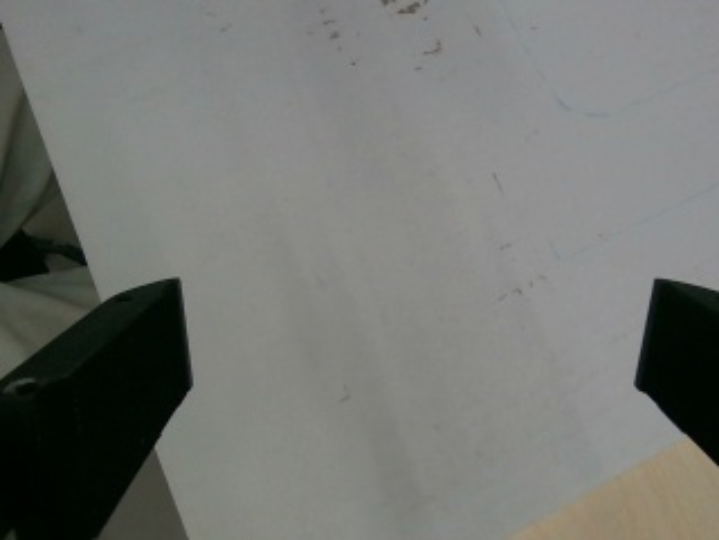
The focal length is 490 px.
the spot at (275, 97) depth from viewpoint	295 mm
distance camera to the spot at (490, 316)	280 mm
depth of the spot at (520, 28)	322 mm
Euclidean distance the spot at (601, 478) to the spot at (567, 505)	25 mm
